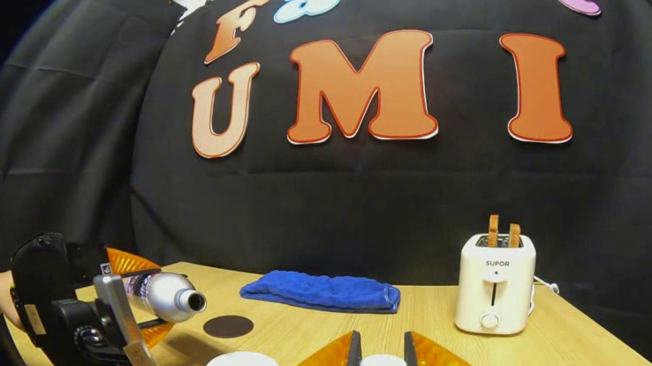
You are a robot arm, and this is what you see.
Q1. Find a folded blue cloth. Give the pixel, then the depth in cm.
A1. (322, 292), 59.1 centimeters

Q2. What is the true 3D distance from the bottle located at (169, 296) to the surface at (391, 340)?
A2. 35.1 centimeters

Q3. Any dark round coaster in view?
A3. Yes

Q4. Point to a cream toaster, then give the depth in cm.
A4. (490, 284), 33.3 centimeters

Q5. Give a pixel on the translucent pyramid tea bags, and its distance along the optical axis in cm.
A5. Can't see any translucent pyramid tea bags

